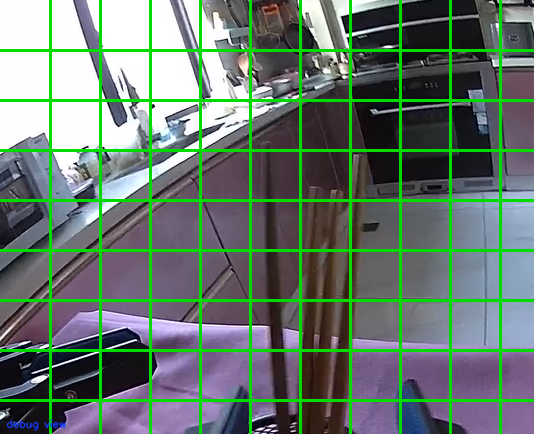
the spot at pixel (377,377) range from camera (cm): 26.2
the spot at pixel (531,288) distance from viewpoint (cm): 121.3
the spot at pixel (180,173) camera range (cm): 106.5
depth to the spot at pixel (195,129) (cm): 176.8
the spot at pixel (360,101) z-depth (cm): 214.7
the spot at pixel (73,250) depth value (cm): 74.8
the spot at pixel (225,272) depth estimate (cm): 118.3
